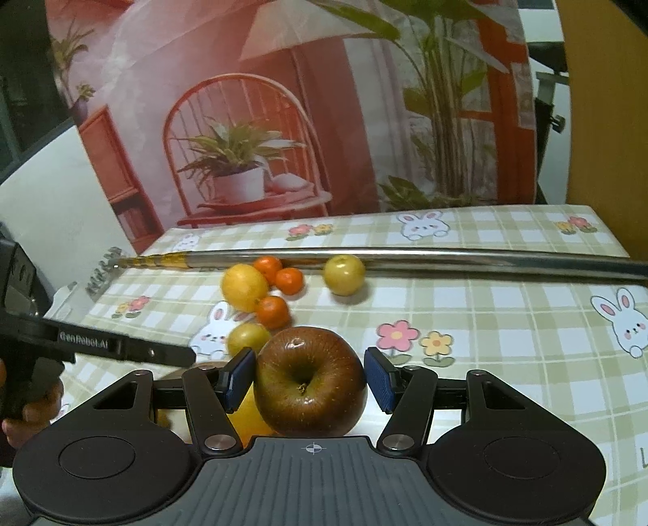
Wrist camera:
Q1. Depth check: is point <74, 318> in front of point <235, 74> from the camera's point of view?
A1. no

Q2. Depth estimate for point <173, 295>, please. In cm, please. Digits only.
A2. 44.7

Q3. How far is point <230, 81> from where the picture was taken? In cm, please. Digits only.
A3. 55.1

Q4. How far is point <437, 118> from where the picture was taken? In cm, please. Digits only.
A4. 51.6

